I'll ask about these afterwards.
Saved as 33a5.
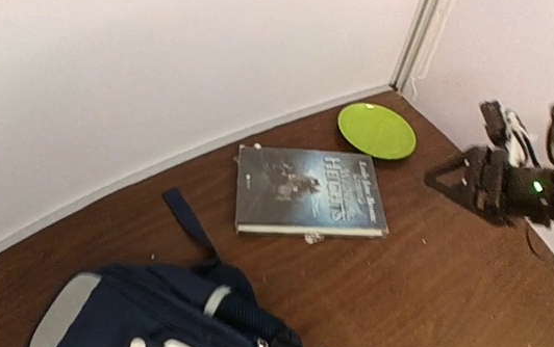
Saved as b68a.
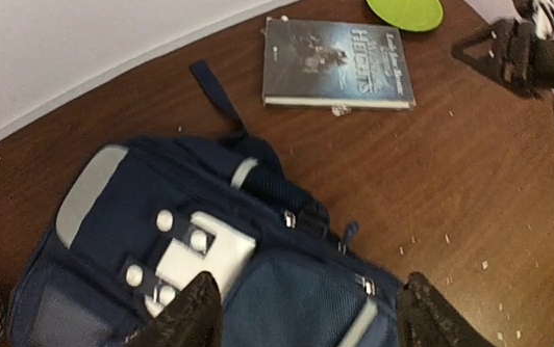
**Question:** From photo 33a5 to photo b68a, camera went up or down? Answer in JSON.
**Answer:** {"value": "down"}

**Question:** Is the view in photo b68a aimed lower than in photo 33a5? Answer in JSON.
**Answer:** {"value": "yes"}

